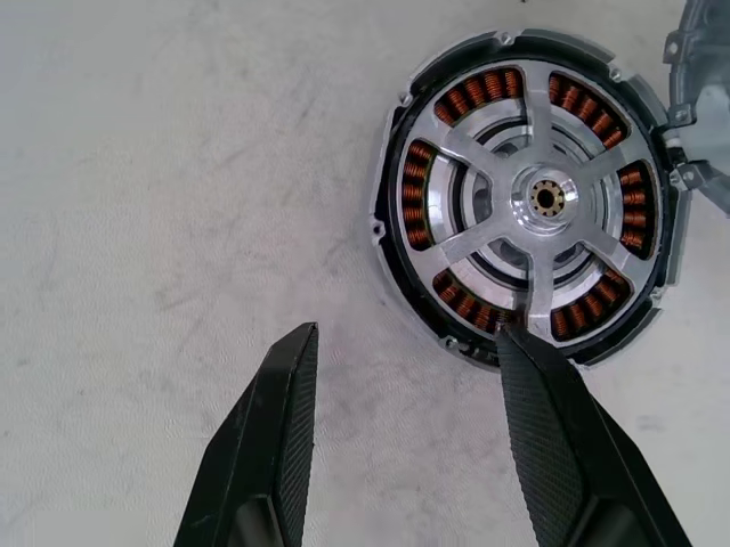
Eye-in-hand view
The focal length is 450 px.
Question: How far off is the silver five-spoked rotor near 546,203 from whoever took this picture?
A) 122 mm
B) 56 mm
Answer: A) 122 mm

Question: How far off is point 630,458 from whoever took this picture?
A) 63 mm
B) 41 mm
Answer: A) 63 mm

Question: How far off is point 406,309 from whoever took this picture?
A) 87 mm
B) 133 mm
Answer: B) 133 mm

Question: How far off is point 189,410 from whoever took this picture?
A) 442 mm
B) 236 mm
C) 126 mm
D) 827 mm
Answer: C) 126 mm

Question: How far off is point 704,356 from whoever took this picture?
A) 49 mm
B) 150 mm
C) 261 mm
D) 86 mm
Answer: B) 150 mm

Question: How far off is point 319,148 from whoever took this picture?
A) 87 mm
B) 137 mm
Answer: B) 137 mm

